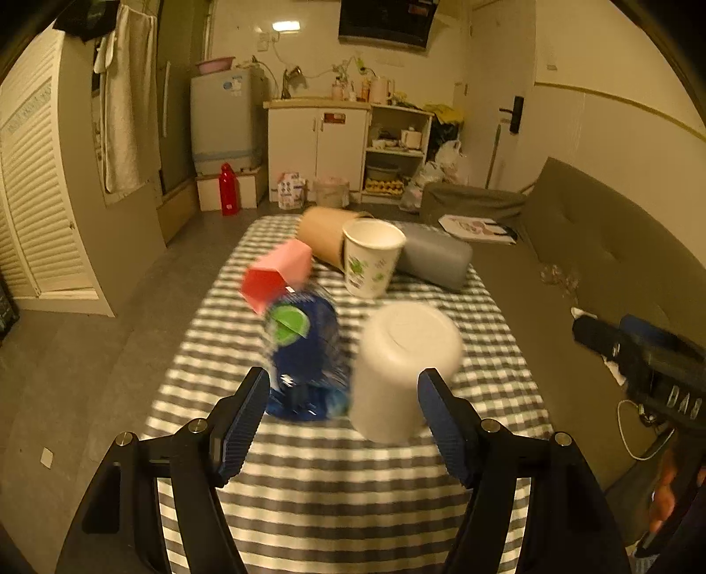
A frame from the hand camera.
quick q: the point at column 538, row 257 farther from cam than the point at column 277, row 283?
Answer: Yes.
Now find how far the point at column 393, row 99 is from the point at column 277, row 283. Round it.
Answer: 223 centimetres.
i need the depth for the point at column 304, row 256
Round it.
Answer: 33 centimetres.
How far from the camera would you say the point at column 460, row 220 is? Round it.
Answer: 112 centimetres.
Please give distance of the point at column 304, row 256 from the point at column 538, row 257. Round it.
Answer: 111 centimetres.
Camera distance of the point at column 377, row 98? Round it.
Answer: 164 centimetres.
